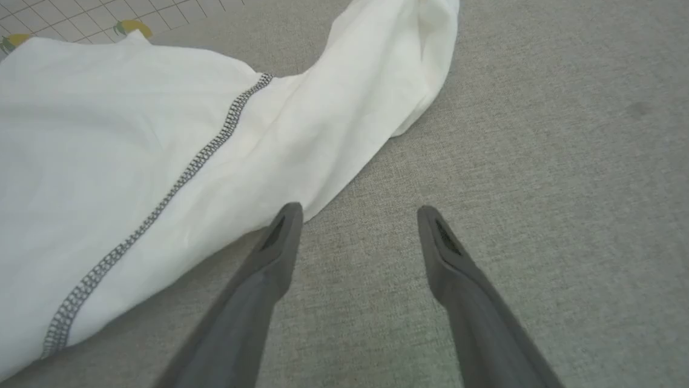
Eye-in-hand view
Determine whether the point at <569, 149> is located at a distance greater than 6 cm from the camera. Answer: yes
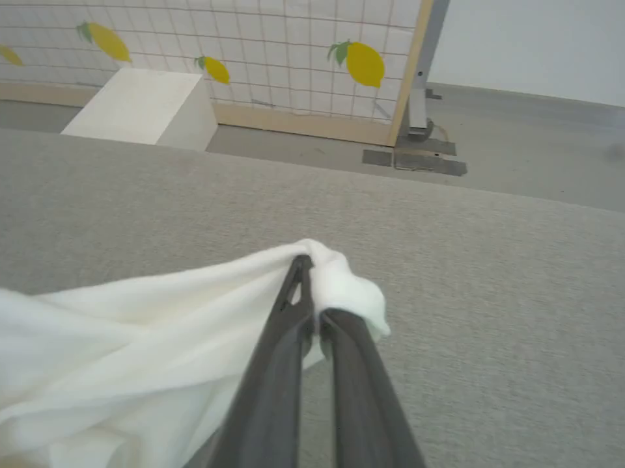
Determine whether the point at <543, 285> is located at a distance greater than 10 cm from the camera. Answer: yes
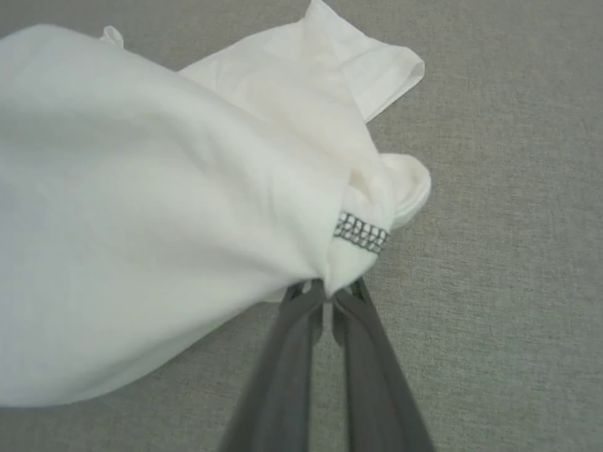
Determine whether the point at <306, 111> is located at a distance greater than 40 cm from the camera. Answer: no
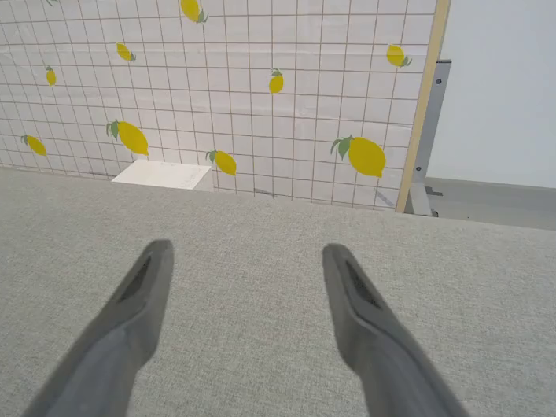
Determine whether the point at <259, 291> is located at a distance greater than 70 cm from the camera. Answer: no
